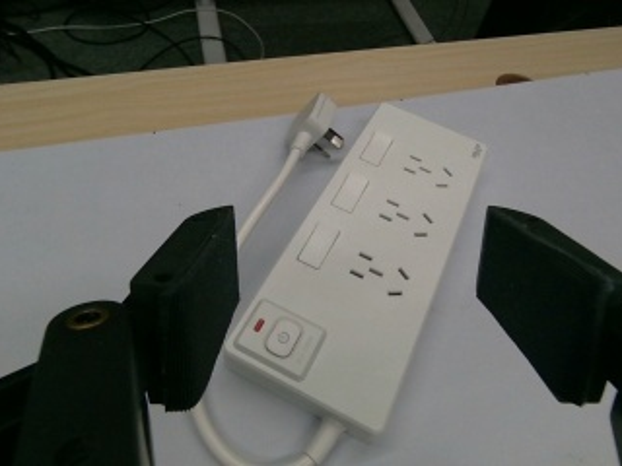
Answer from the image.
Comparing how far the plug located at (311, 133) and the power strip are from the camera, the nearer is the power strip.
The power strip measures 84 millimeters across.
